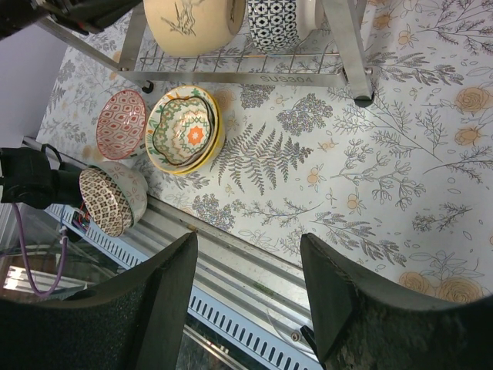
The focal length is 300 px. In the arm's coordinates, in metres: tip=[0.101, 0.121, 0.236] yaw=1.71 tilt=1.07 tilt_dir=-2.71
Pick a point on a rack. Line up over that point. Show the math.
Rack: at (306, 65)
Going straight down, the gripper lands at: (344, 225)
Offset right in the picture ≈ -0.041 m
Offset up in the picture ≈ 0.214 m
Picture right, in the arm's axes = (cos(yaw), sin(yaw)) = (cos(1.71), sin(1.71)) = (-0.139, 0.990)
Picture up, in the arm's axes = (-sin(yaw), cos(yaw)) = (-0.990, -0.139)
Move = offset right × picture right + offset up × picture up = -0.041 × (-0.139, 0.990) + 0.214 × (-0.990, -0.139) = (-0.206, -0.070) m
Goal = tip + move = (0.101, 0.121) + (-0.206, -0.070) = (-0.105, 0.051) m
Length of the move = √((-0.206)² + (-0.070)²) = 0.218 m
Lined up before the move (within 0.02 m)? 0.218 ≥ 0.02, so no
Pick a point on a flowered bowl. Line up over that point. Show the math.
Flowered bowl: at (182, 134)
Going straight down, the gripper lands at: (344, 225)
Offset right in the picture ≈ -0.224 m
Offset up in the picture ≈ 0.136 m
Picture right, in the arm's axes = (cos(yaw), sin(yaw)) = (cos(1.71), sin(1.71)) = (-0.139, 0.990)
Picture up, in the arm's axes = (-sin(yaw), cos(yaw)) = (-0.990, -0.139)
Move = offset right × picture right + offset up × picture up = -0.224 × (-0.139, 0.990) + 0.136 × (-0.990, -0.139) = (-0.104, -0.241) m
Goal = tip + move = (0.101, 0.121) + (-0.104, -0.241) = (-0.003, -0.120) m
Length of the move = √((-0.104)² + (-0.241)²) = 0.262 m
Lined up before the move (within 0.02 m)? 0.262 ≥ 0.02, so no
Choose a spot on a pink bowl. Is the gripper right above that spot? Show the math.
Pink bowl: at (120, 129)
Going straight down, the gripper lands at: (344, 225)
Offset right in the picture ≈ -0.359 m
Offset up in the picture ≈ 0.165 m
Picture right, in the arm's axes = (cos(yaw), sin(yaw)) = (cos(1.71), sin(1.71)) = (-0.139, 0.990)
Picture up, in the arm's axes = (-sin(yaw), cos(yaw)) = (-0.990, -0.139)
Move = offset right × picture right + offset up × picture up = -0.359 × (-0.139, 0.990) + 0.165 × (-0.990, -0.139) = (-0.113, -0.378) m
Goal = tip + move = (0.101, 0.121) + (-0.113, -0.378) = (-0.012, -0.257) m
Length of the move = √((-0.113)² + (-0.378)²) = 0.395 m
Lined up (within 0.02 m)? 0.395 ≥ 0.02, so no
